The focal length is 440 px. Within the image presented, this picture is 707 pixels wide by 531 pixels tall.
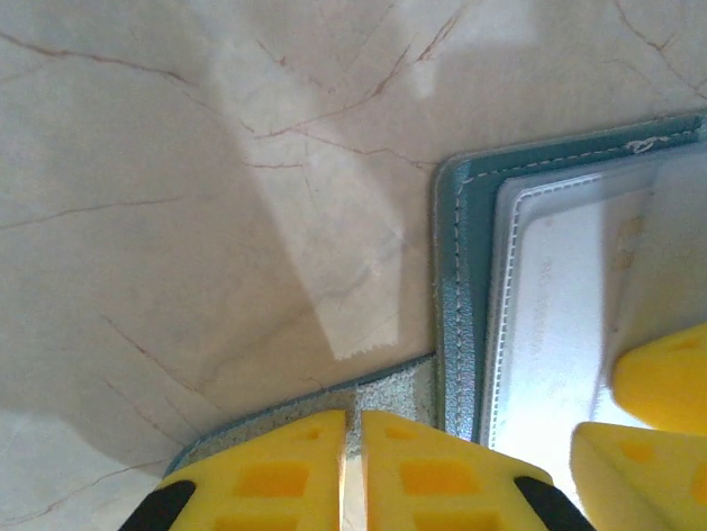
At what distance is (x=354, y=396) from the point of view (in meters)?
0.092

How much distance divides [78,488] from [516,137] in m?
0.102

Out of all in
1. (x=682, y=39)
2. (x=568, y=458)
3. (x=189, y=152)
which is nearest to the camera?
(x=189, y=152)

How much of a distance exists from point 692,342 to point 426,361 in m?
0.062

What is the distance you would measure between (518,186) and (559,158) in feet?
0.036

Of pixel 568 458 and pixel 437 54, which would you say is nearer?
pixel 437 54

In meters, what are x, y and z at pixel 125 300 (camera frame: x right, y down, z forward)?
(-0.035, 0.005, 0.067)

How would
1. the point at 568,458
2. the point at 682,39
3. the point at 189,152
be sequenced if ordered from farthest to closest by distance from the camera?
the point at 568,458
the point at 682,39
the point at 189,152

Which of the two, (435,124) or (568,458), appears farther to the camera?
(568,458)

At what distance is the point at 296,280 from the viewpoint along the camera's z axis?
0.076 meters

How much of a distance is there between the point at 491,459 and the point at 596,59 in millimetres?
70

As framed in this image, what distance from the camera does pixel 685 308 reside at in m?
0.107

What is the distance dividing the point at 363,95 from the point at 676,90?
0.066 m

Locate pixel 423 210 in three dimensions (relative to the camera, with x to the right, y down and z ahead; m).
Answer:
(0.012, -0.010, 0.079)

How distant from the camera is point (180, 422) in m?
0.080

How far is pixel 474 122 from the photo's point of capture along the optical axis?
0.075 meters

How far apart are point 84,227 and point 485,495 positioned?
0.217 feet

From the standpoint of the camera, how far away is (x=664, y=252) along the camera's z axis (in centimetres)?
9.6

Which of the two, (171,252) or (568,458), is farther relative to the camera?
(568,458)

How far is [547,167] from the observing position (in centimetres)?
8.0

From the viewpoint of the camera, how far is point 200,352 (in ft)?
0.248

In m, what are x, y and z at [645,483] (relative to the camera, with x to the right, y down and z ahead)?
(0.045, 0.034, 0.068)

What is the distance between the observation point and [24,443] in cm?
7.2
